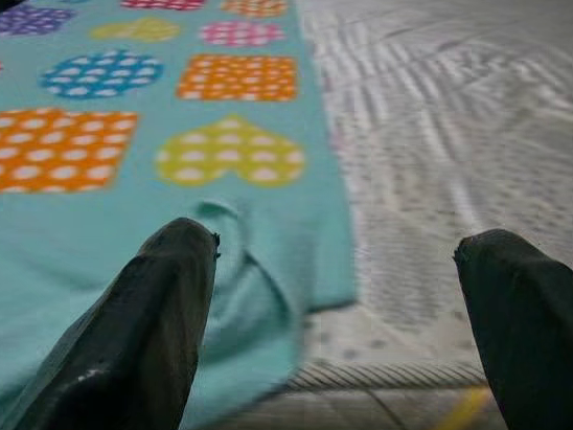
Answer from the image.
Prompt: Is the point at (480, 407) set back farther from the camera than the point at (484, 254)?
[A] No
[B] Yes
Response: [B] Yes

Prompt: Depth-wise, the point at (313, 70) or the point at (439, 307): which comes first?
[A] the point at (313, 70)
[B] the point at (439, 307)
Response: [B] the point at (439, 307)

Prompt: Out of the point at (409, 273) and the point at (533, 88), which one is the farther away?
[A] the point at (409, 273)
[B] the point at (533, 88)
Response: [B] the point at (533, 88)

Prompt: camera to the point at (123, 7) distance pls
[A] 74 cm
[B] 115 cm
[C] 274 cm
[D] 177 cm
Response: [A] 74 cm

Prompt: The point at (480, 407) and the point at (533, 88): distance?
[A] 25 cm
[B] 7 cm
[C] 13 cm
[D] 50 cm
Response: [D] 50 cm

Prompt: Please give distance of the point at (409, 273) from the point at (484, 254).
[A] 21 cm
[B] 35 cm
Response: [A] 21 cm

